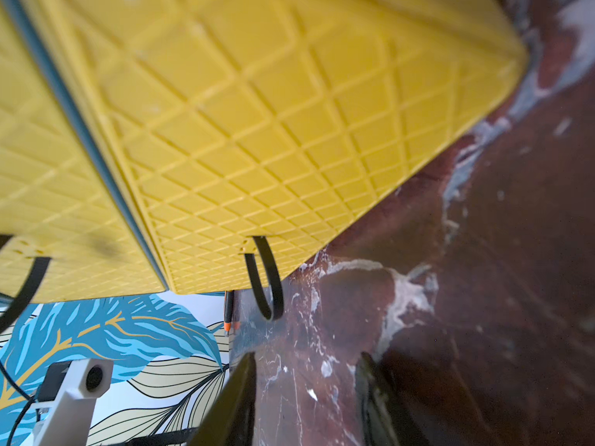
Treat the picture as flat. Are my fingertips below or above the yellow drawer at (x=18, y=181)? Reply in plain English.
The fingertips appear below the yellow drawer at (x=18, y=181) in the picture.

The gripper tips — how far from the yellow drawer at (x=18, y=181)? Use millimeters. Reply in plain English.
From the end effector fingertips to the yellow drawer at (x=18, y=181) it is 93 mm.

